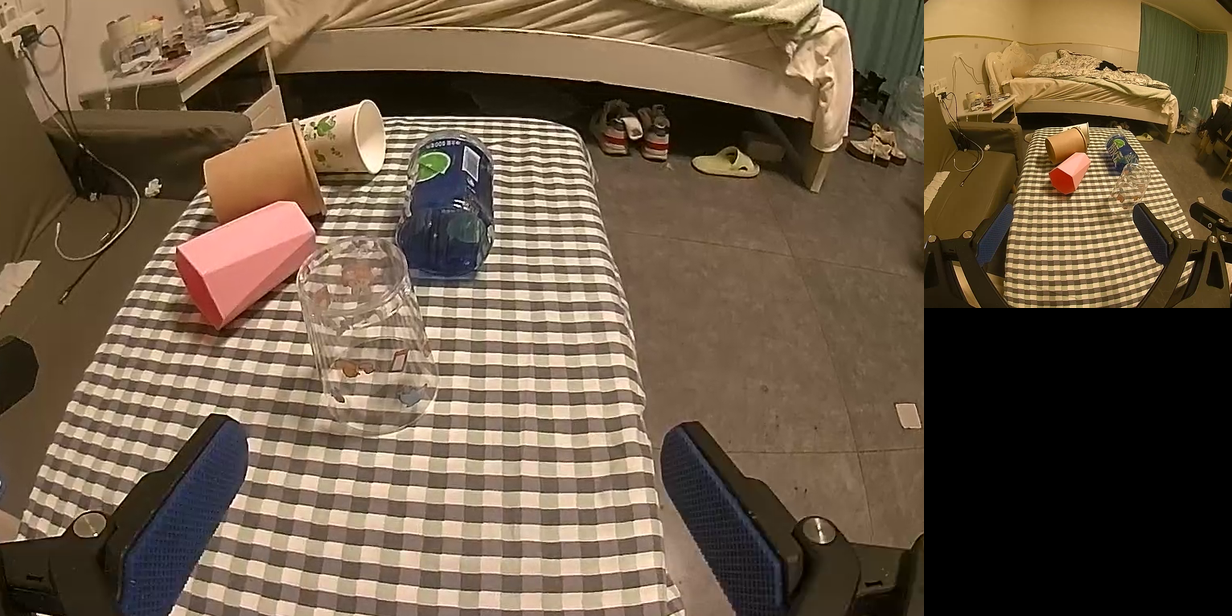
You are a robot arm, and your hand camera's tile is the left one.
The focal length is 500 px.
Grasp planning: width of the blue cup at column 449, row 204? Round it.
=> 6 centimeters
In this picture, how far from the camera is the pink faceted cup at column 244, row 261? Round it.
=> 31 centimeters
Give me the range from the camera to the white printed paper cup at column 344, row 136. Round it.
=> 42 centimeters
